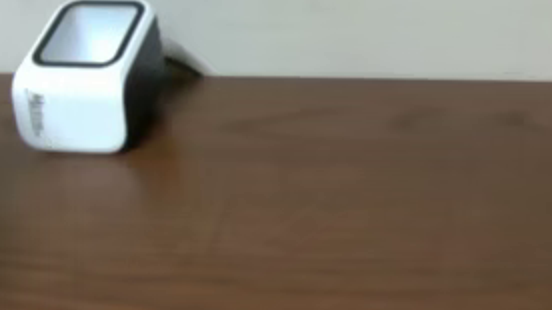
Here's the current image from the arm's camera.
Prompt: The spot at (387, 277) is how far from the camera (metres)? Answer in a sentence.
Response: From where the picture was taken, the spot at (387, 277) is about 0.365 m away.

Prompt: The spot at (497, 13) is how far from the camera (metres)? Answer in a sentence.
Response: From where the picture was taken, the spot at (497, 13) is about 0.558 m away.

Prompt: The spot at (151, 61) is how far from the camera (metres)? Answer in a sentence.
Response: From where the picture was taken, the spot at (151, 61) is about 0.544 m away.

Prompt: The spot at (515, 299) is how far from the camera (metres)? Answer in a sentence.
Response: From where the picture was taken, the spot at (515, 299) is about 0.339 m away.

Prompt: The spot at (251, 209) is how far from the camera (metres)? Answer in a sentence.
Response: From where the picture was taken, the spot at (251, 209) is about 0.435 m away.

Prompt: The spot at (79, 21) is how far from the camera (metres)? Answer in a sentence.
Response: From where the picture was taken, the spot at (79, 21) is about 0.542 m away.

